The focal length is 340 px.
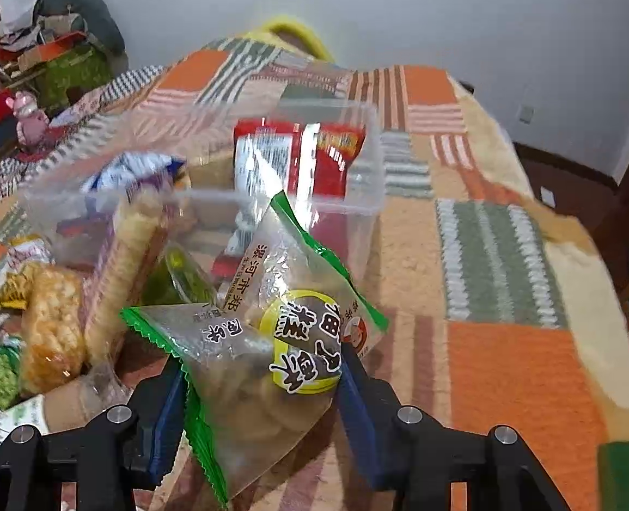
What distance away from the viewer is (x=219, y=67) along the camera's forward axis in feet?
2.195

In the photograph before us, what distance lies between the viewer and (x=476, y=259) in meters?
0.230

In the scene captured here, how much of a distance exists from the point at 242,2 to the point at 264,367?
1.668 m

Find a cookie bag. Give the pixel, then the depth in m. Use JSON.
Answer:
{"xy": [266, 344], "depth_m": 0.109}

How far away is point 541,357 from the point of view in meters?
0.167

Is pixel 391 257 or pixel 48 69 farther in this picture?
pixel 48 69

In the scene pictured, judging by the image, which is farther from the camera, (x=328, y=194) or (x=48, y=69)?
(x=48, y=69)

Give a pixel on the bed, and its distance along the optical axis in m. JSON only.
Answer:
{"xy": [516, 355], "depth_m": 0.170}

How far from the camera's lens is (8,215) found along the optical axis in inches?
12.44

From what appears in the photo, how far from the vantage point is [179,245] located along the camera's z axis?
0.642 feet

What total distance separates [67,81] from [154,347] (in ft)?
5.503

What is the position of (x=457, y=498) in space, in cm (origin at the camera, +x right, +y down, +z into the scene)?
(6.7, 10.1, 10.7)

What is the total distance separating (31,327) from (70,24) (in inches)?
72.11

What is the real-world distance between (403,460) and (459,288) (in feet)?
0.545

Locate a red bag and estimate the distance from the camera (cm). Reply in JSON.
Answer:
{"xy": [298, 154], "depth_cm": 21.4}

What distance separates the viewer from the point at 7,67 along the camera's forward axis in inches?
37.92

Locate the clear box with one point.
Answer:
(358,165)

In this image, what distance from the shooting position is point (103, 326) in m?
0.138

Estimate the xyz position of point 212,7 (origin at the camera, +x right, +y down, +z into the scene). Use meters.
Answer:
(-0.423, -1.192, 1.228)

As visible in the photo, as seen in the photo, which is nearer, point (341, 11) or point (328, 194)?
point (328, 194)

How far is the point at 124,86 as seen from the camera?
35.47 inches
